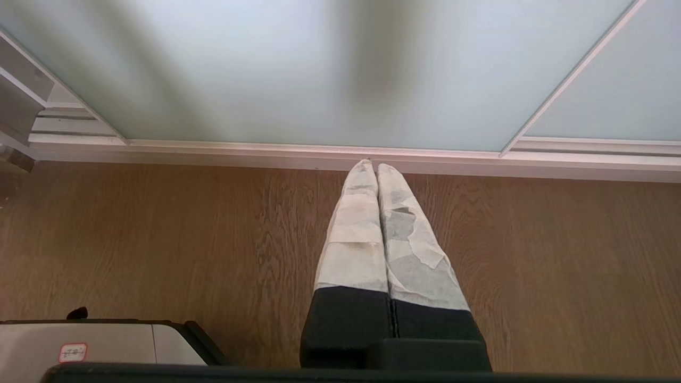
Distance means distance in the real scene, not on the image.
point-to-point distance the spot at [446, 68]–the spot at [519, 342]:
23 inches.
nearer item, the spot at [459, 78] vs the spot at [403, 23]:
The spot at [403, 23].
camera range gap the spot at [519, 342] over the spot at [446, 68]:
7 inches.
viewer distance to the spot at [53, 286]:
28 inches.
